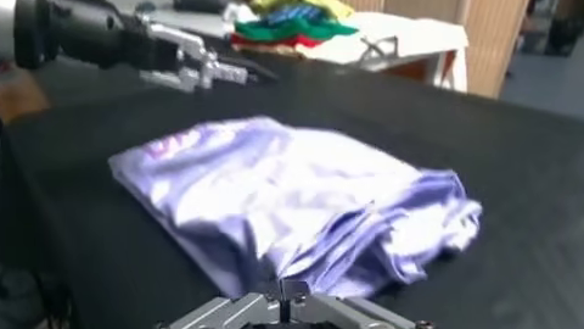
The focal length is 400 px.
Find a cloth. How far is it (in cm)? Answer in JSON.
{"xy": [280, 201], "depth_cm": 27.9}
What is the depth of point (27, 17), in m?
0.25
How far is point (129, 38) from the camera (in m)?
0.28
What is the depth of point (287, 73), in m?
0.74
